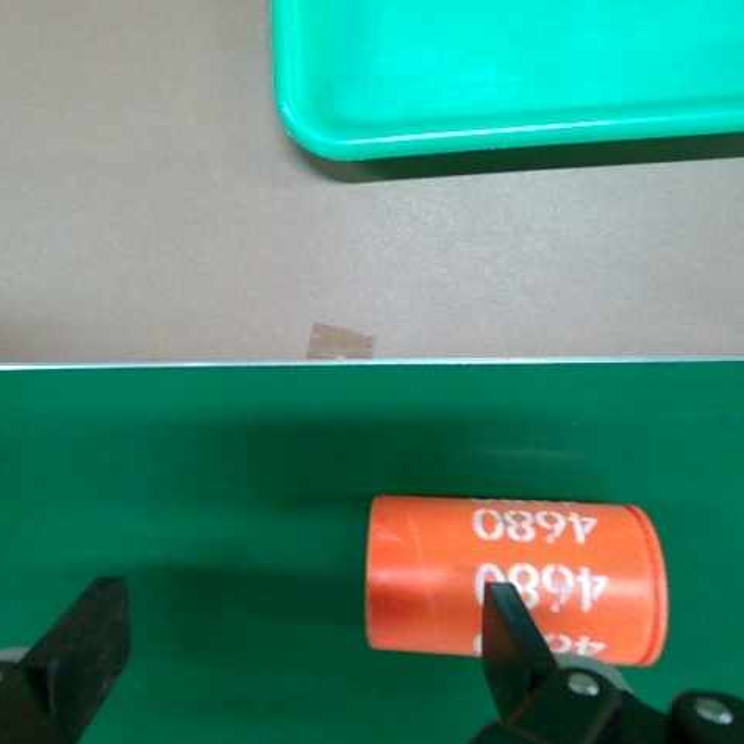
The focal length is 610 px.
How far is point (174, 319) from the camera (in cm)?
28.3
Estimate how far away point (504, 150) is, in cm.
26.1
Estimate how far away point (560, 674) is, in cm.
10.8
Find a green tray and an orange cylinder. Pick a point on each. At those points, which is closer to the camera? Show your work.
Green tray: at (375, 77), depth ≈ 26.3 cm
Orange cylinder: at (582, 561), depth ≈ 16.5 cm
Depths: 16.5 < 26.3
Closer: orange cylinder
